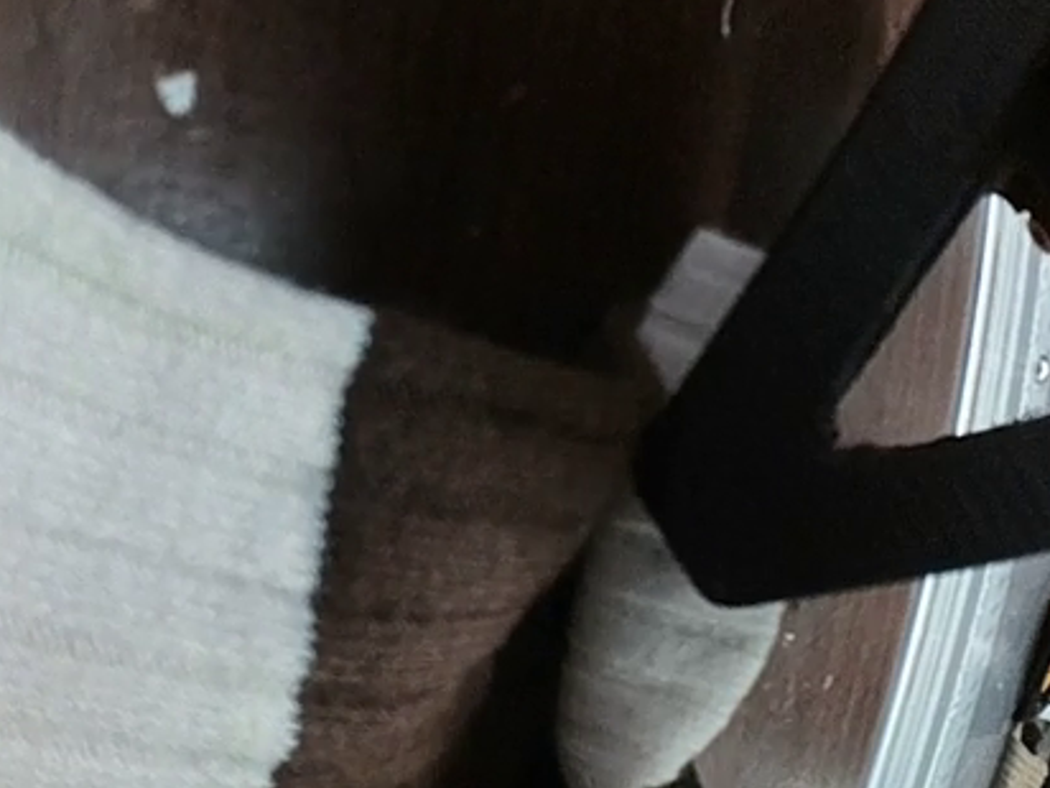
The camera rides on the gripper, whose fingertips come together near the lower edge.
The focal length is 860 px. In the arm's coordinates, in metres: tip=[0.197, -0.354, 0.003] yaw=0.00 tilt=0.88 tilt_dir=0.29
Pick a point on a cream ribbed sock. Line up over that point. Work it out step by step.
Cream ribbed sock: at (49, 427)
Where the gripper would land: (577, 767)
Offset right in the picture ≈ -0.052 m
Offset up in the picture ≈ 0.056 m
Picture right, in the arm's axes = (cos(yaw), sin(yaw)) = (cos(0.00), sin(0.00)) = (1.000, 0.000)
Picture up, in the arm's axes = (-sin(yaw), cos(yaw)) = (0.000, 1.000)
Move = offset right × picture right + offset up × picture up = -0.052 × (1.000, 0.000) + 0.056 × (0.000, 1.000) = (-0.052, 0.056) m
New position = tip + move = (0.197, -0.354) + (-0.052, 0.056) = (0.145, -0.298) m
Distance to move = √((-0.052)² + 0.056²) = 0.076 m
Lined up to begin with (within 0.02 m)? 0.076 ≥ 0.02, so no
